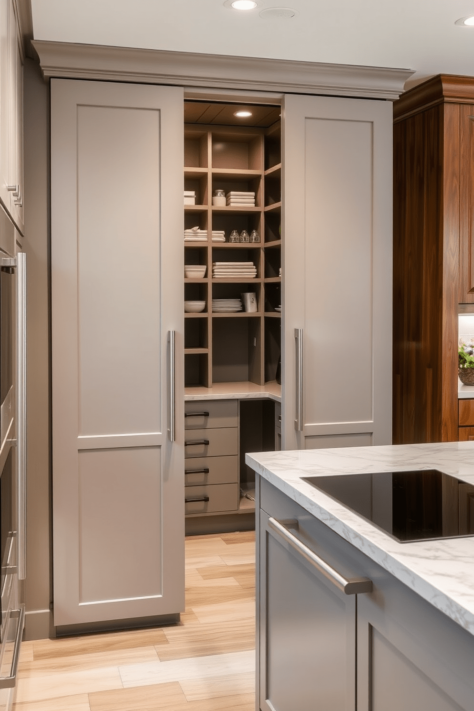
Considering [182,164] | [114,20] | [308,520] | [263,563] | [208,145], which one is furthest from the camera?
[208,145]

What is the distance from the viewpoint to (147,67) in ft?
9.75

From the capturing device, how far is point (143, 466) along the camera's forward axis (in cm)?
309

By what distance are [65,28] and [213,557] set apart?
286 centimetres

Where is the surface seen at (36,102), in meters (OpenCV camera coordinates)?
(-0.84, -1.06, 2.95)

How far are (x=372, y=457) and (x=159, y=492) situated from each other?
1.26m

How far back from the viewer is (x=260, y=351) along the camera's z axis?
479 centimetres

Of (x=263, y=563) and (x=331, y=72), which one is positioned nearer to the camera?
(x=263, y=563)

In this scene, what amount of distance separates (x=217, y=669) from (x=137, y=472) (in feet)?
2.85

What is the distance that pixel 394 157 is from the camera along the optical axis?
391 centimetres

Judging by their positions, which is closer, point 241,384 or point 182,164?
point 182,164

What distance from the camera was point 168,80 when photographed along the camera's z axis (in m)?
3.03

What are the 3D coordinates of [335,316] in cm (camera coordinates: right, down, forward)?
(46, -18, 329)

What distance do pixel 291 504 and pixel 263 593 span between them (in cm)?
41

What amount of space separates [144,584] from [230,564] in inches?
37.6

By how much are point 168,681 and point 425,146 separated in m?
2.75

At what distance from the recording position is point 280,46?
290 cm

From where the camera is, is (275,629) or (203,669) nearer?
(275,629)

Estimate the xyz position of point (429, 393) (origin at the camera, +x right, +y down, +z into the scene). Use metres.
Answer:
(0.97, 0.19, 3.55)

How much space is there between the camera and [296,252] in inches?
127

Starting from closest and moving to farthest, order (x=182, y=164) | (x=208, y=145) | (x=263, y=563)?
(x=263, y=563)
(x=182, y=164)
(x=208, y=145)

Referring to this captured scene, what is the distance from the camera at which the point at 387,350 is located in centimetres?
337

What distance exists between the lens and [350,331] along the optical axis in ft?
10.9
